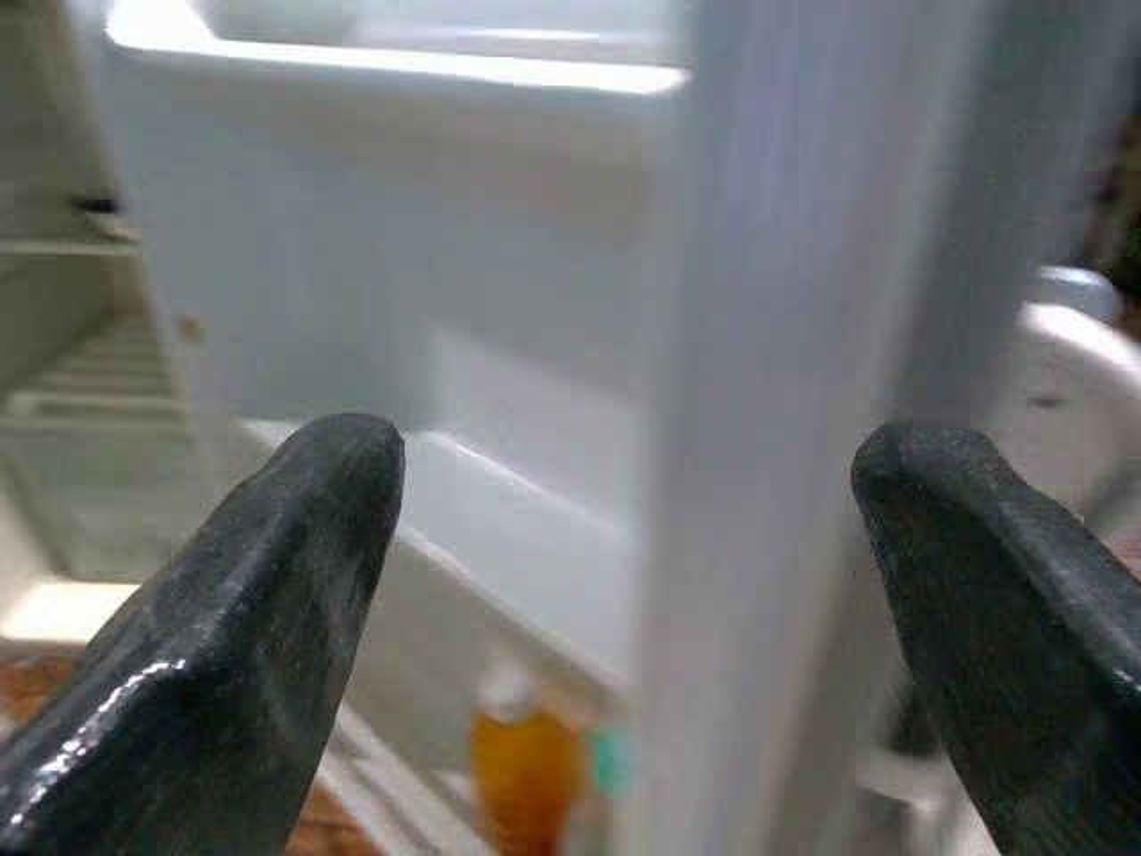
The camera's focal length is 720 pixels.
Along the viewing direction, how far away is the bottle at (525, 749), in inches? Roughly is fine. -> about 17 in
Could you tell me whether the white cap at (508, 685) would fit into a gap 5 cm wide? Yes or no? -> yes
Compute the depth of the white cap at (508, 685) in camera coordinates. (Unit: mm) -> about 415 mm
